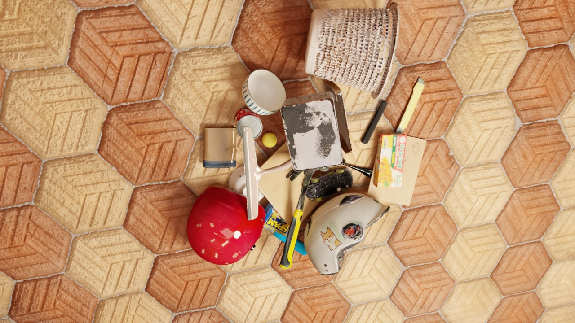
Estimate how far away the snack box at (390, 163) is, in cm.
119.1
